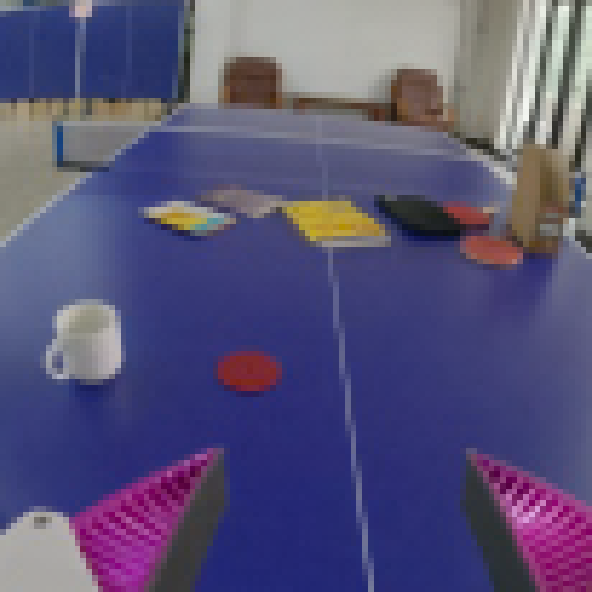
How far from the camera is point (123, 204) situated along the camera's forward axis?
1272mm

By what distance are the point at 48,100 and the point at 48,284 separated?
263.40 inches

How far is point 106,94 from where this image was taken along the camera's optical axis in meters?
6.14

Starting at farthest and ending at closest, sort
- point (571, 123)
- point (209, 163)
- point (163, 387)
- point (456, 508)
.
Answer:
point (571, 123), point (209, 163), point (163, 387), point (456, 508)

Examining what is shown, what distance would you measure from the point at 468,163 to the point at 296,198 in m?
1.04

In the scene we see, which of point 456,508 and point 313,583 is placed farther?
point 456,508

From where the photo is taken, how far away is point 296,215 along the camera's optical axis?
4.100 feet

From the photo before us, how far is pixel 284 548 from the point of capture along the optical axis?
45.6 centimetres

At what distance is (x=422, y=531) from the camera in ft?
1.57

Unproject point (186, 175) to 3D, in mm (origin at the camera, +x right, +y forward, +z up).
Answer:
(-349, 1530, 375)

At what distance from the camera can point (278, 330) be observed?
808 millimetres

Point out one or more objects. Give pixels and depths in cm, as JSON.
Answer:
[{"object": "small red coaster-like disc", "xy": [250, 370], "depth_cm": 71.2}, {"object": "white mug", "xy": [83, 341], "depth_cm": 59.2}]

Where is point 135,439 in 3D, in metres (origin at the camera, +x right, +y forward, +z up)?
(-0.196, 0.569, -0.173)

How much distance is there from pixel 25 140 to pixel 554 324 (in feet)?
19.48

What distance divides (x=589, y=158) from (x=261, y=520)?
5.00 metres

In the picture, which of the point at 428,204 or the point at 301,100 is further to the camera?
the point at 301,100

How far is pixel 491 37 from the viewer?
230.41 inches

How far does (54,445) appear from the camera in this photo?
0.54m
